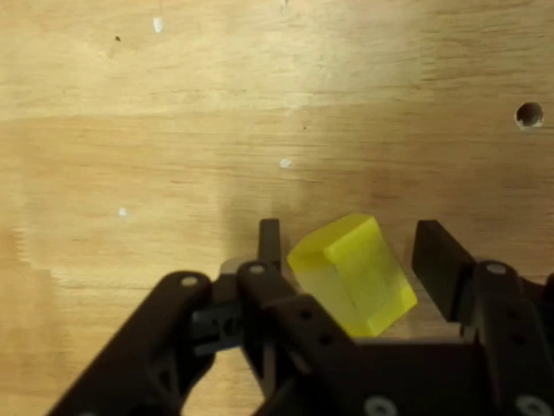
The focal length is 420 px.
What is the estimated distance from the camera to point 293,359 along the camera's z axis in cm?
8.5

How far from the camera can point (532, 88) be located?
170 mm

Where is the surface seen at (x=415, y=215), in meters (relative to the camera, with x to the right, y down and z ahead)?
(0.061, 0.003, 0.187)

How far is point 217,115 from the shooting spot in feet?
0.626

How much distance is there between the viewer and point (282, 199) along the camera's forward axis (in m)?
0.194

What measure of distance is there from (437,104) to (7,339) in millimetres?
251

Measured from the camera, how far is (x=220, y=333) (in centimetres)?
11.5

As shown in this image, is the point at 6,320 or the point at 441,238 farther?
the point at 6,320

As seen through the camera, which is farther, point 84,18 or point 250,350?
point 84,18

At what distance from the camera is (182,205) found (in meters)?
0.202

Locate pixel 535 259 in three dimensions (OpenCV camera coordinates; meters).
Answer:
(0.112, 0.022, 0.183)

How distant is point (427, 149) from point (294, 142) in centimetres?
5.7

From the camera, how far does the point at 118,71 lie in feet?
0.635

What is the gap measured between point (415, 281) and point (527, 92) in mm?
91

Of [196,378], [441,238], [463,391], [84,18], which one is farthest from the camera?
[84,18]

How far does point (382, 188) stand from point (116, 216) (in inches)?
5.03

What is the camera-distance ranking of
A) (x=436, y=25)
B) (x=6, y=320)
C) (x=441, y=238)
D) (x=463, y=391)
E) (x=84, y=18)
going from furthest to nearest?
(x=6, y=320) → (x=84, y=18) → (x=436, y=25) → (x=441, y=238) → (x=463, y=391)

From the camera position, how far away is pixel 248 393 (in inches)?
8.57

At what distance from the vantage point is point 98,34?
191mm

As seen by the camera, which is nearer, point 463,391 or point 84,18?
point 463,391

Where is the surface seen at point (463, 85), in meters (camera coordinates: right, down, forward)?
(0.076, -0.050, 0.173)

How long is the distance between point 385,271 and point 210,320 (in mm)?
79

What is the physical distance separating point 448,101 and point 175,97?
118mm
